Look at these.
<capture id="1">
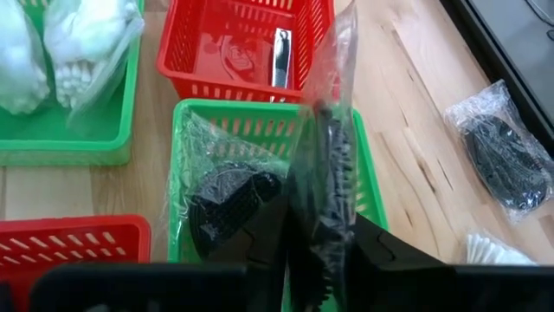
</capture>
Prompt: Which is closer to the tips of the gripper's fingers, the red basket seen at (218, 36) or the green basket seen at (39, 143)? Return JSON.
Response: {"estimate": "green basket"}

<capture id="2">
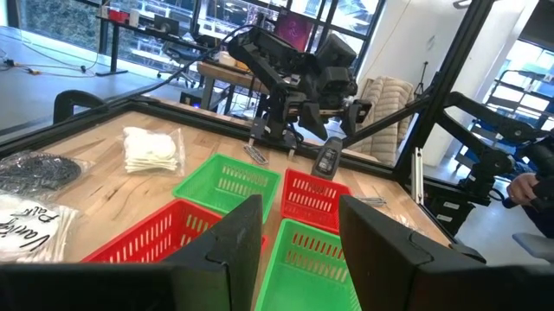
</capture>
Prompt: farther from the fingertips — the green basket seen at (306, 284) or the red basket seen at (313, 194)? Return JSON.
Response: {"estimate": "red basket"}

